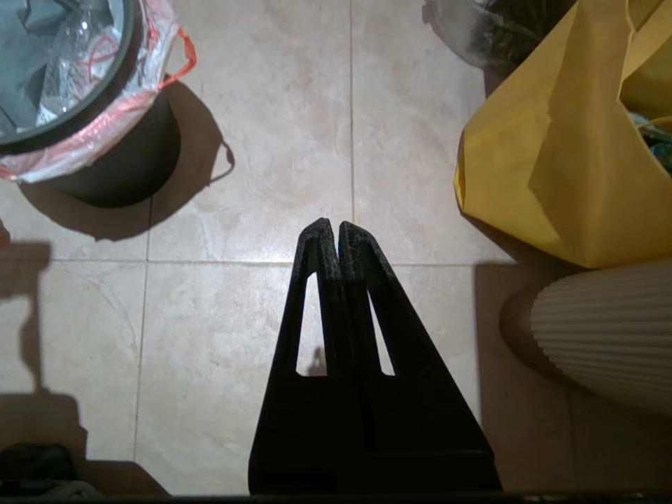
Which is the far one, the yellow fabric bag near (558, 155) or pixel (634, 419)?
Pixel (634, 419)
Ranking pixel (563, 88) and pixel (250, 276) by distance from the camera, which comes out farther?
Pixel (250, 276)
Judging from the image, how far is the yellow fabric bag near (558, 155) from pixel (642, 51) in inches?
Around 4.8 inches
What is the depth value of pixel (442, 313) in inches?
Around 26.4 inches
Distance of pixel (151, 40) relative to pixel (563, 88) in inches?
Around 17.0 inches
